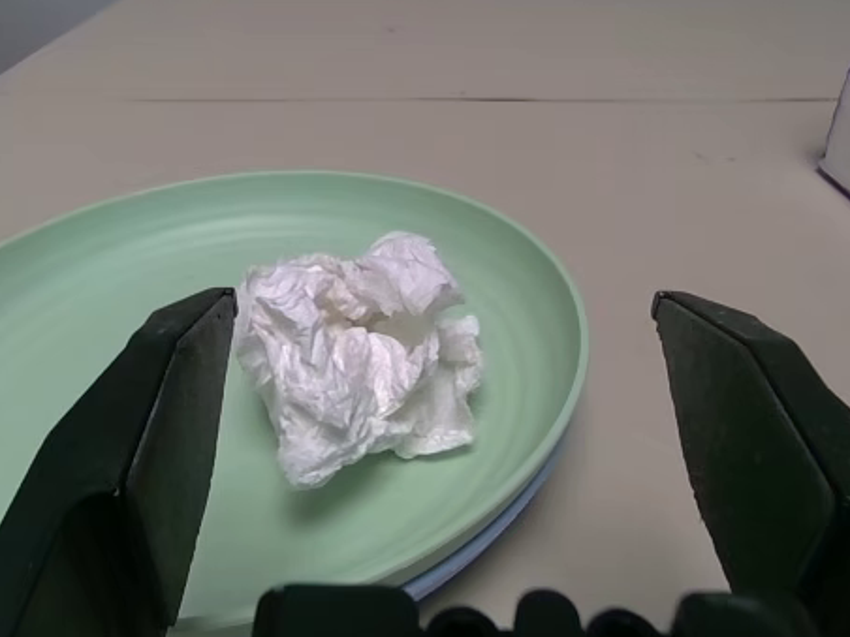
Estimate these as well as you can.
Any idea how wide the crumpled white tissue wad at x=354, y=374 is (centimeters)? For the crumpled white tissue wad at x=354, y=374, the width is 4.5 cm.
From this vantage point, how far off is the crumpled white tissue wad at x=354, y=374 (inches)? Measured from the camera, the crumpled white tissue wad at x=354, y=374 is 6.1 in away.
